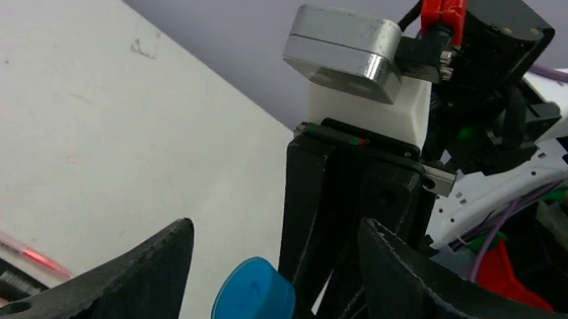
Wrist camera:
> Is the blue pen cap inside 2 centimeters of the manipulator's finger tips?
nope
